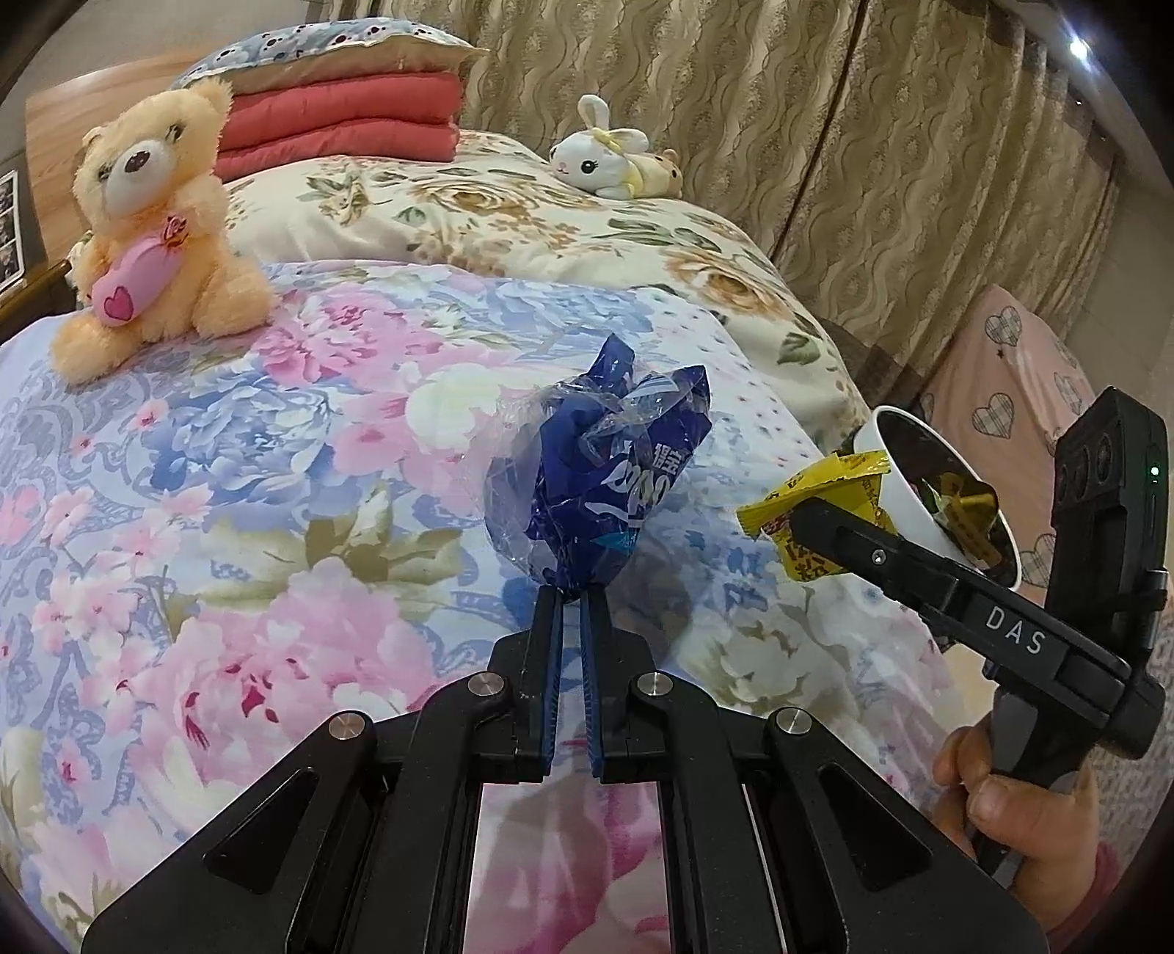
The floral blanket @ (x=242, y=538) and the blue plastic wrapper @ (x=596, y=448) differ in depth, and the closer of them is the blue plastic wrapper.
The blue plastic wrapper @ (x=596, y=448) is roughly 5cm across.
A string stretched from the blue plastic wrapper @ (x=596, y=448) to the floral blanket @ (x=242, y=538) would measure 16cm.
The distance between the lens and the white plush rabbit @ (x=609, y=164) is 66cm.
